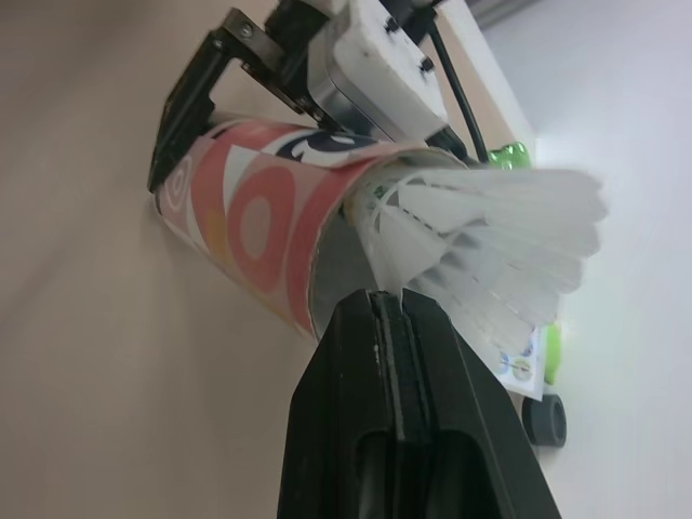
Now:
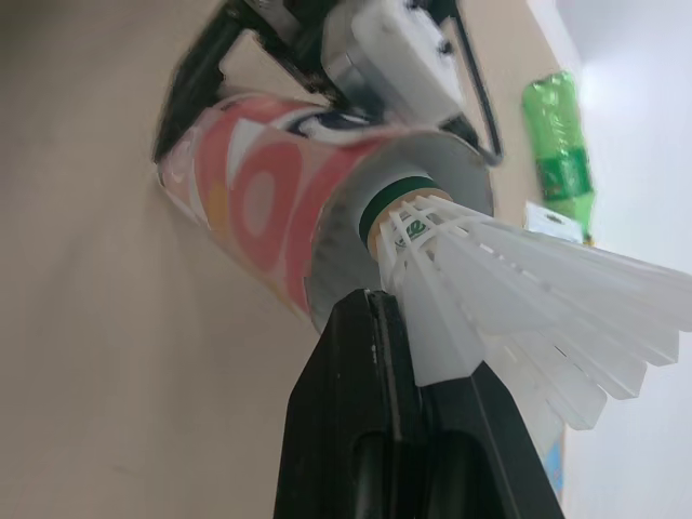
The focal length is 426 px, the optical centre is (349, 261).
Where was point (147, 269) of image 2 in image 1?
[44, 338]
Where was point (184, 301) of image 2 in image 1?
[90, 378]
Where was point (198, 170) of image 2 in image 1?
moved
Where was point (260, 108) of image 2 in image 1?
moved
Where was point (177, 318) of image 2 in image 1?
[79, 400]
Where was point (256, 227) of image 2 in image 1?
moved
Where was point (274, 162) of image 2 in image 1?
moved
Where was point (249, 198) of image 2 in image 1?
moved
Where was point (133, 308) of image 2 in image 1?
[16, 388]
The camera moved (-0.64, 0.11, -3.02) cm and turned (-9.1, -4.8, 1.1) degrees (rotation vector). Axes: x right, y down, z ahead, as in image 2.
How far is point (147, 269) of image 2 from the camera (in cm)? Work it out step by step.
In image 1: (44, 338)
Lens distortion: small
Corrected for the turn = (44, 338) rotated by (9.1, 4.8, -1.1) degrees = (100, 272)
Parallax in x = 100 - 147 = -47 px
Pixels from centre = 100 - 349 = -249 px
Depth = (focal length × move right - pixels from centre × move ahead) / parallax = (426 × (-0.64) - (-249) × (-3.02)) / (-47) = (-272.64 - 751.98) / (-47) = -1024.62 / (-47) = 21.8 cm
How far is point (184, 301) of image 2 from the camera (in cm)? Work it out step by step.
In image 1: (90, 378)
Lens distortion: small
Corrected for the turn = (90, 378) rotated by (9.1, 4.8, -1.1) degrees = (145, 308)
Parallax in x = 145 - 184 = -39 px
Pixels from centre = 145 - 349 = -204 px
Depth = (focal length × move right - pixels from centre × move ahead) / parallax = (426 × (-0.64) - (-204) × (-3.02)) / (-39) = (-272.64 - 616.08) / (-39) = -888.72 / (-39) = 22.8 cm
